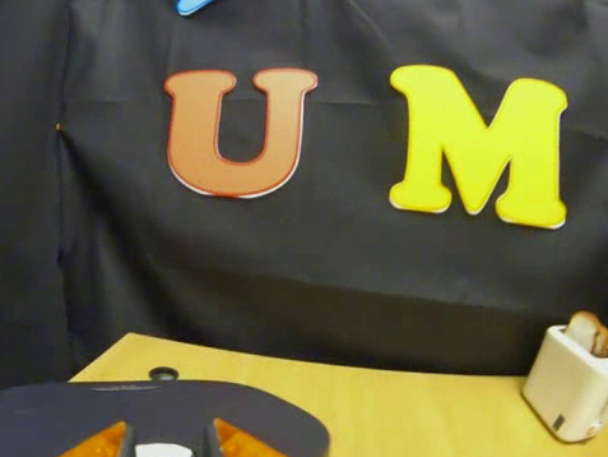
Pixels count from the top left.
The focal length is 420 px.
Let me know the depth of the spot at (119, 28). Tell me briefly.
The spot at (119, 28) sits about 774 millimetres away.
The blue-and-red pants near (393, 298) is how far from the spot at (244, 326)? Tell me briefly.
I don't see any blue-and-red pants in this image.
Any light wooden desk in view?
yep
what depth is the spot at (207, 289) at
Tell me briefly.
It's about 771 millimetres away.
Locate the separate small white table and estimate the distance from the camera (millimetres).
I don't see the separate small white table anywhere in the frame.
